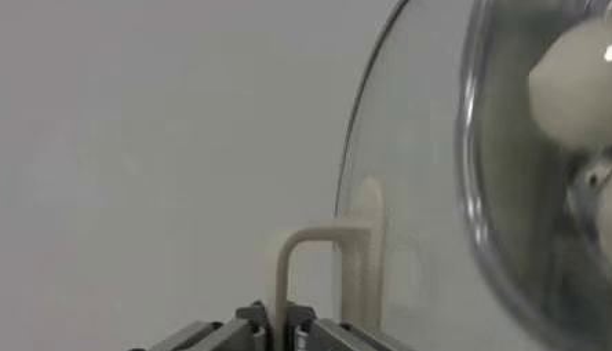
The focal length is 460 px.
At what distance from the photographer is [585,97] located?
26.7 centimetres

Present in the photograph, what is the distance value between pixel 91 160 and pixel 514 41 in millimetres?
435

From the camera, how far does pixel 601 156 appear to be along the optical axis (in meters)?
0.29

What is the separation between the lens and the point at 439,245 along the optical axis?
0.54 m

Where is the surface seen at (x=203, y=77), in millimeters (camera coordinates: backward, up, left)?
(-516, 112, 119)

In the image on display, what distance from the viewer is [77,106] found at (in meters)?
0.50

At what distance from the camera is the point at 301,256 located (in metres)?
0.54

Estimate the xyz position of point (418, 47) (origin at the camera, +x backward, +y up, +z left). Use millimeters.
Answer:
(-526, 141, -122)

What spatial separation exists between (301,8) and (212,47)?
108 millimetres

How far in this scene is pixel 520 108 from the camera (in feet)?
1.06

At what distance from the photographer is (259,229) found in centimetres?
52.9

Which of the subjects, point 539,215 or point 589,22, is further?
point 539,215

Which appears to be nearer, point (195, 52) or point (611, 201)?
point (611, 201)

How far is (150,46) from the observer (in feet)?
1.66

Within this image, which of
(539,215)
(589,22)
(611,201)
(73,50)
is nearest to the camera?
(611,201)

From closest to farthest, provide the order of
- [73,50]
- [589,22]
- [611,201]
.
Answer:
[611,201], [589,22], [73,50]

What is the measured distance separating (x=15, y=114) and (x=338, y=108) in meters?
0.38

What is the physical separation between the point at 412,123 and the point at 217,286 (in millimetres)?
296

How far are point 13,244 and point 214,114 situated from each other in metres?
0.29

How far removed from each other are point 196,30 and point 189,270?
27.8 cm

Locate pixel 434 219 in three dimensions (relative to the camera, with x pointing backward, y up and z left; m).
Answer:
(-0.536, -0.051, -0.146)

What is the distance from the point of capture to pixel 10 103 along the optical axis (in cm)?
49.5

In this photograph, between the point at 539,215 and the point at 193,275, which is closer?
the point at 539,215
